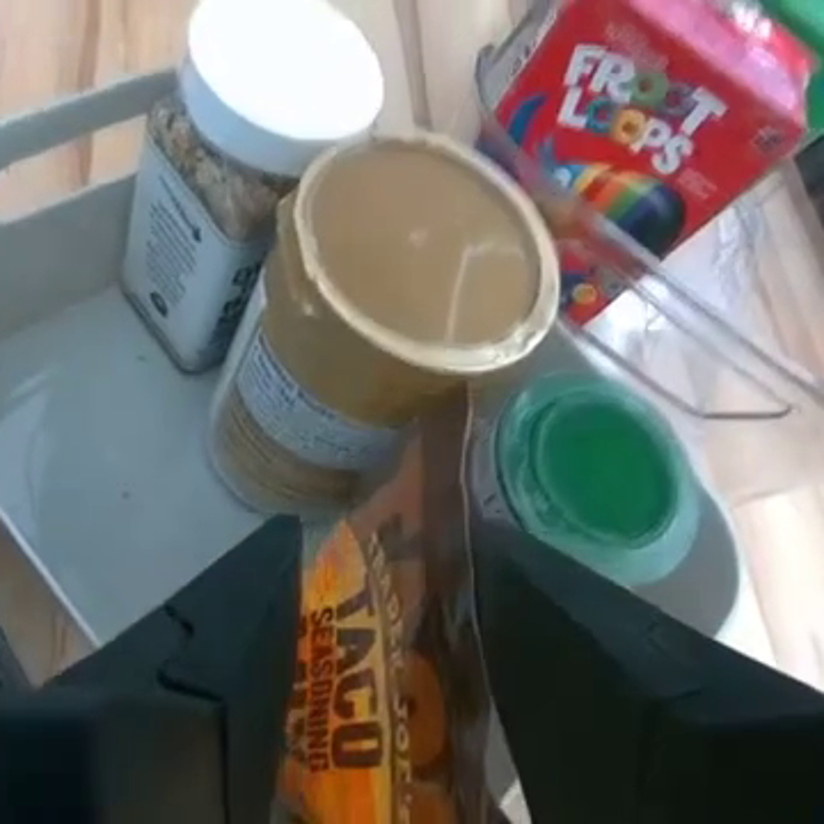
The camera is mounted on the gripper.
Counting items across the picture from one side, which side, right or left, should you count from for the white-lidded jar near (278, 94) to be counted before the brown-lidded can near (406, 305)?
left
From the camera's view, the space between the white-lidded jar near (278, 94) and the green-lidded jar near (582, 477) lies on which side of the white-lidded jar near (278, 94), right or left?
right
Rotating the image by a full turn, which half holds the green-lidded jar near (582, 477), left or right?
right
